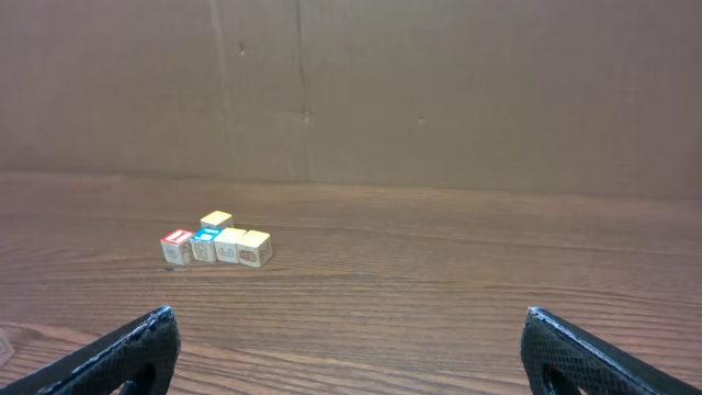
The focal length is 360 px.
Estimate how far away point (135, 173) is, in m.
0.722
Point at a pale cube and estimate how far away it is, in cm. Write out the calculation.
Location: (203, 239)
Opposite edges: (201, 260), (206, 227)
Apparent size = sqrt((206 - 201)**2 + (260 - 227)**2) = 33 px
True size ~ 4.1 cm
Distance = focal length * true size / apparent size = 360 * 4.1 / 33 = 44.7 cm
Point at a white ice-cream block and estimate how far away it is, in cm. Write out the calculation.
Location: (255, 246)
Opposite edges: (255, 230), (255, 266)
Apparent size = 266 - 230 = 36 px
True size ~ 4.2 cm
Distance = focal length * true size / apparent size = 360 * 4.2 / 36 = 42.0 cm
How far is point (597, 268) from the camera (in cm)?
40.8
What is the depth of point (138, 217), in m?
0.547
